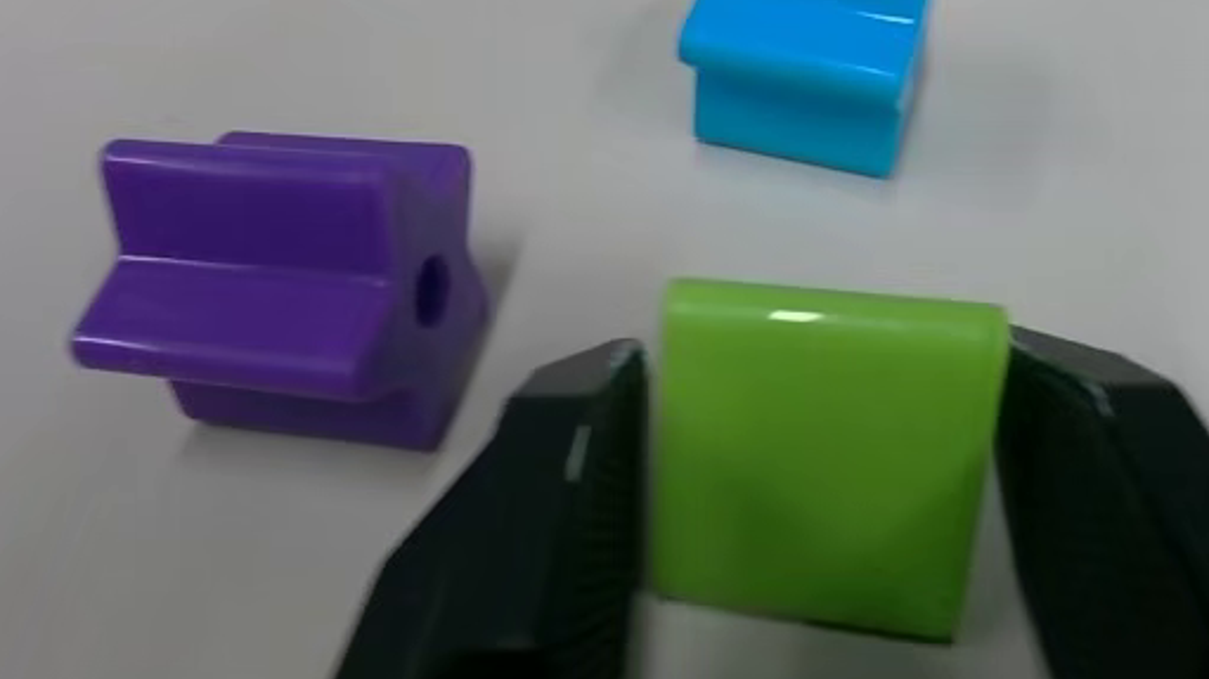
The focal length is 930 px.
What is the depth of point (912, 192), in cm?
12.5
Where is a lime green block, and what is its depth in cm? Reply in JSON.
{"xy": [831, 455], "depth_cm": 8.1}
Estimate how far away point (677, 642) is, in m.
0.086
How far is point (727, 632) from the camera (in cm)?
8.6
